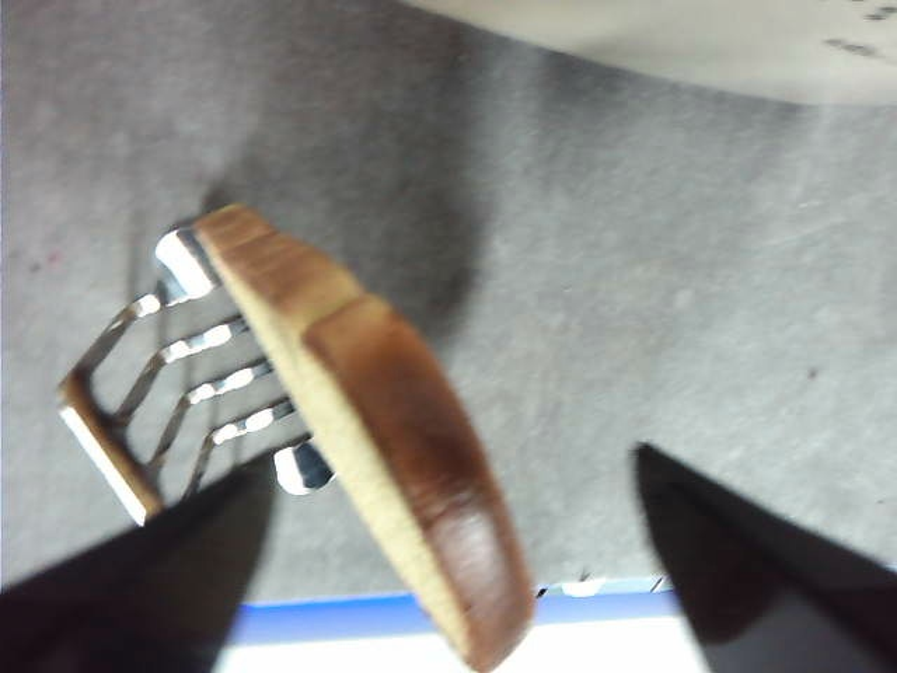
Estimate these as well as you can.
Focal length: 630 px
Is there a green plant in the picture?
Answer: No, there is no green plant in view.
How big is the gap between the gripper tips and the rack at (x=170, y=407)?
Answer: Approx. 0.153 m
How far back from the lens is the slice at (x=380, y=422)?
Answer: Approx. 0.101 m
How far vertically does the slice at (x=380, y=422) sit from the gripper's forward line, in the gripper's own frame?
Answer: Up by 0.023 m
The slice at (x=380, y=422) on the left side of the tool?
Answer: Yes
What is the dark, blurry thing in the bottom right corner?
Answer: A gripper finger
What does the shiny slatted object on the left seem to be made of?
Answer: Shiny metal
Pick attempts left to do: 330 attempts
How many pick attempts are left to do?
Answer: There are 330 pick attempts left to do.
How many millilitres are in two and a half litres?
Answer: There are 2,500 millilitres in two and a half litres.
